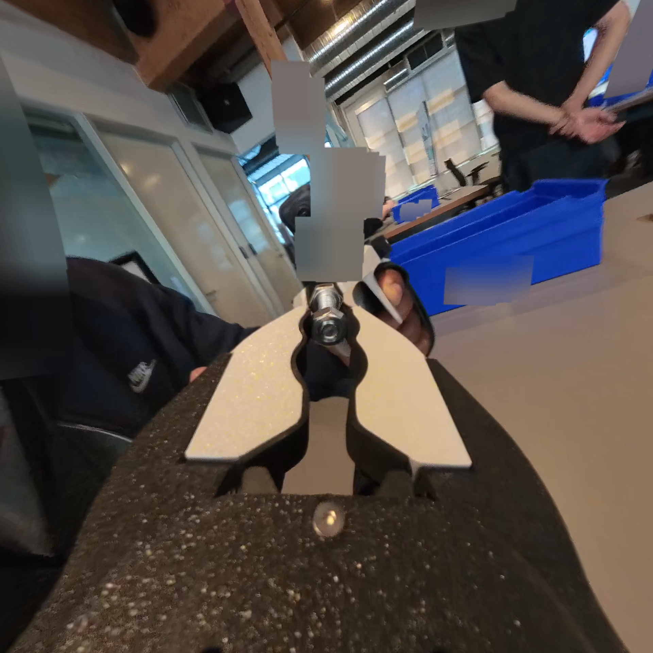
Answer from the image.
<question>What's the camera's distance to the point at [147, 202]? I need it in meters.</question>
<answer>2.34 metres</answer>
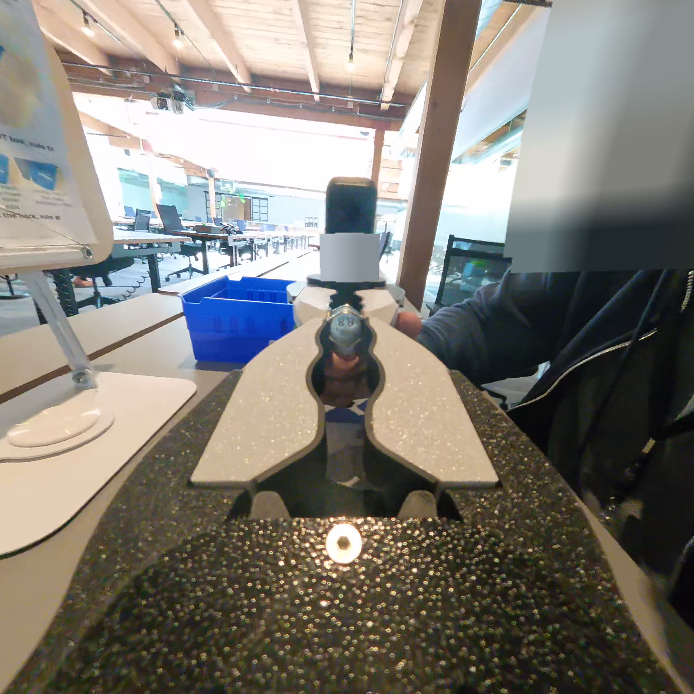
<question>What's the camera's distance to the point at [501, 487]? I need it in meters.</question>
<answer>0.06 metres</answer>
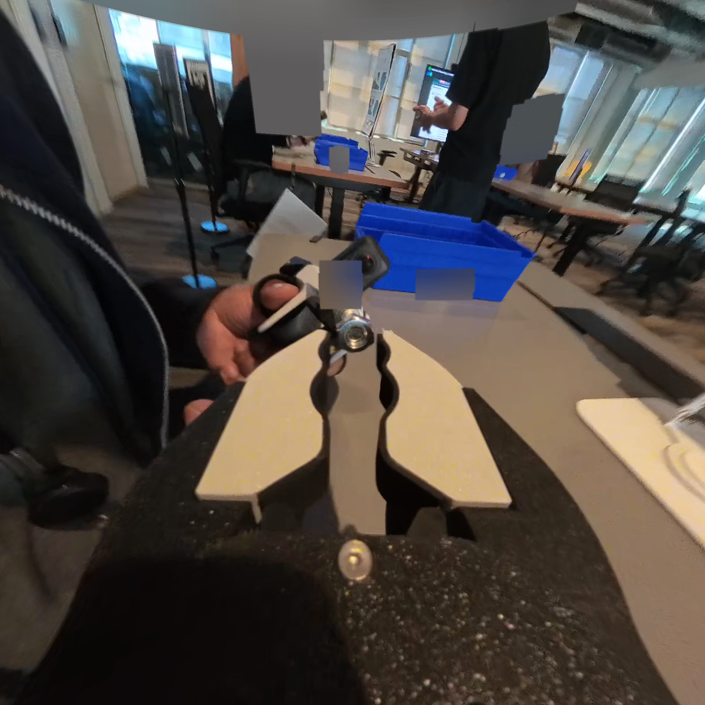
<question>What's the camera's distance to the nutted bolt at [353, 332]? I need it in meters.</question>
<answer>0.14 metres</answer>
